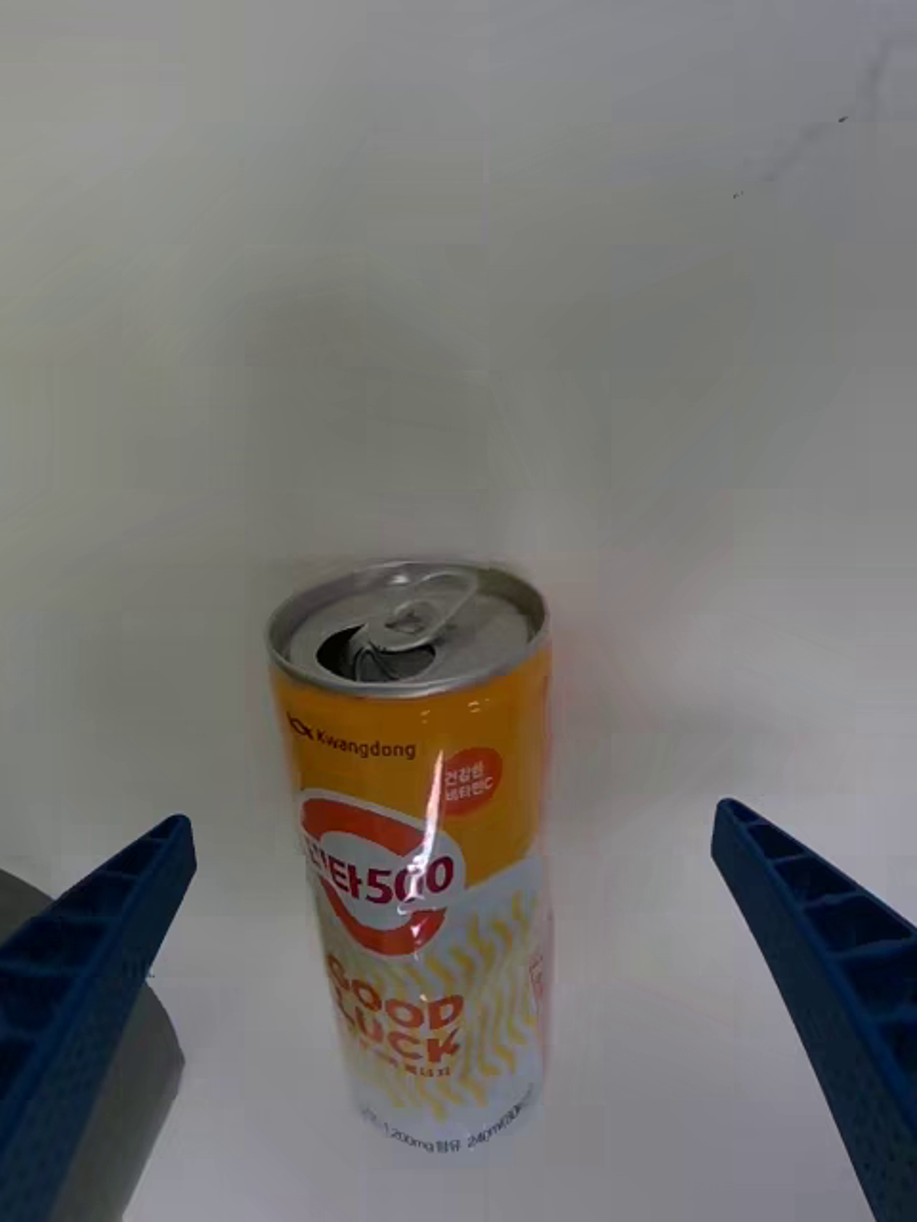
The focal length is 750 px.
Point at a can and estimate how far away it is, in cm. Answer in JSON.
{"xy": [415, 736], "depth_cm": 12.1}
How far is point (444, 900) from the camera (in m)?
0.136
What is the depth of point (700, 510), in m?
0.147
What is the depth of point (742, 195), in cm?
12.3
